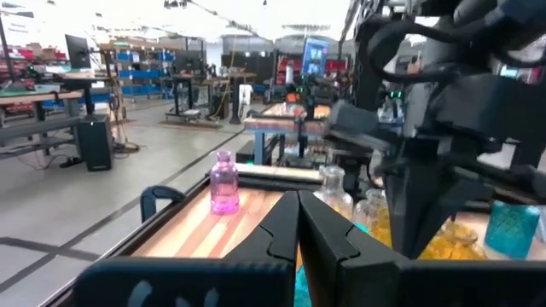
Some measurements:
The spot at pixel (428, 135) is how far from the camera? Reply in plain English.

Somewhere near 20.8 centimeters.

The spot at pixel (230, 244) is less than 30 centimeters from camera, true?

No

How much distance separates the camera from the spot at pixel (170, 93)? Reply in plain English.

606.3 centimeters.

how far away is the spot at pixel (104, 236) from the spot at pixel (525, 223)
Reply in plain English.

Around 231.9 centimeters.

depth check: the spot at pixel (104, 236) vs the spot at pixel (284, 142), which is farther
Reply in plain English.

The more distant is the spot at pixel (284, 142).

Work out how far the spot at pixel (525, 223) is from the camera's viewpoint. Reply in plain English.

Approximately 47.4 centimeters.

Please report the distance between the lens and the spot at pixel (310, 214). Reply in plain English.

Looks like 8.3 centimeters.

